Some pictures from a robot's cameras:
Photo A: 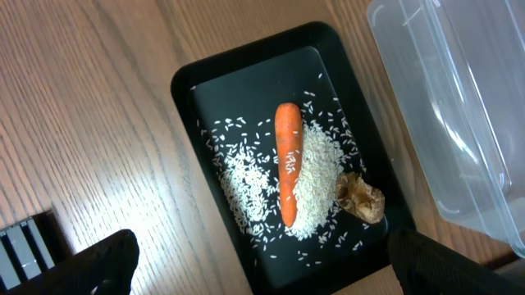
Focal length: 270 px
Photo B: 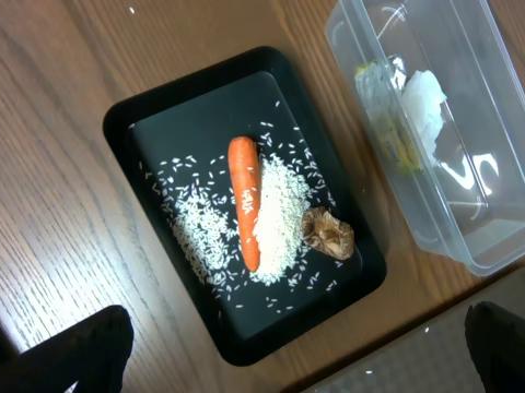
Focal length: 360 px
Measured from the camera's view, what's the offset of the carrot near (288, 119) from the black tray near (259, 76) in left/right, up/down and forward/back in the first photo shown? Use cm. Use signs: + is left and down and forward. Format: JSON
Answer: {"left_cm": -3.2, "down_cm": 5.3, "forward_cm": -2.3}
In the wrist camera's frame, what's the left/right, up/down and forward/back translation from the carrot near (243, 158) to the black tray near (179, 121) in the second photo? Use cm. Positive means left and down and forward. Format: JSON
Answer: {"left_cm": 6.7, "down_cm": -3.9, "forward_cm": 1.0}
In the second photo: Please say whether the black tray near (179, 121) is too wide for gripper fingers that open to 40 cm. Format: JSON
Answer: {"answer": false}
